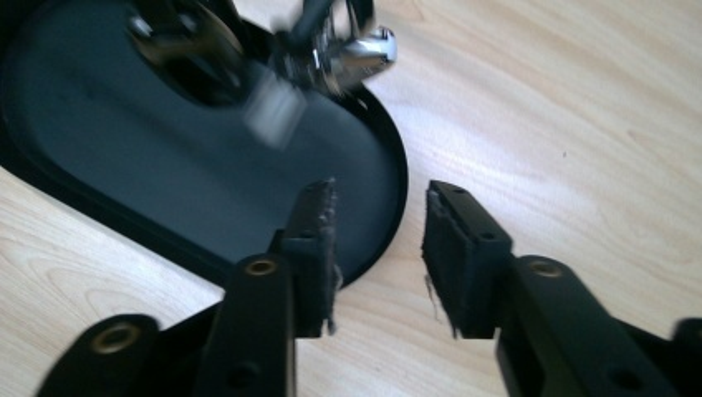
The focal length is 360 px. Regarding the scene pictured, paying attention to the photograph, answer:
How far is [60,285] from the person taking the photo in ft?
0.79

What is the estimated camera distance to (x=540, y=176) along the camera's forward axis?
25.9cm

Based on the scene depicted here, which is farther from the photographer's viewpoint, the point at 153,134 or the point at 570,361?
the point at 153,134

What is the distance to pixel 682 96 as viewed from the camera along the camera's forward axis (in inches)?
10.53

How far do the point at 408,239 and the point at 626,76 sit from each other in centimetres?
20.5

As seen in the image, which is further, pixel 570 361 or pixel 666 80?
pixel 666 80

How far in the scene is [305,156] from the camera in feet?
0.83

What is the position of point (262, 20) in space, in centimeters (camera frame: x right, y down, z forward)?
(-6.4, -12.9, 26.0)

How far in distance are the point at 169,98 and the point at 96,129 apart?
2.15 inches

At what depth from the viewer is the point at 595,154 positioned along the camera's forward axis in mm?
261

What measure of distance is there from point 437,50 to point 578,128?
0.388ft

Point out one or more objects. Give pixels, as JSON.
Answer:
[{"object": "silver keychain", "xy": [348, 57]}]

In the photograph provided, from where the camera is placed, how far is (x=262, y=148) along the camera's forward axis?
0.824ft

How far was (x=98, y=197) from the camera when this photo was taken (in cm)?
24.5

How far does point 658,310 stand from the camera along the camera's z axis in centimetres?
25.4

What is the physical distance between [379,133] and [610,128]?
171 millimetres

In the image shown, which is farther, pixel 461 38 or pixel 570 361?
pixel 461 38

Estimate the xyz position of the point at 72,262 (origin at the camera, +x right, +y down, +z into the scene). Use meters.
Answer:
(-0.189, 0.044, 0.243)
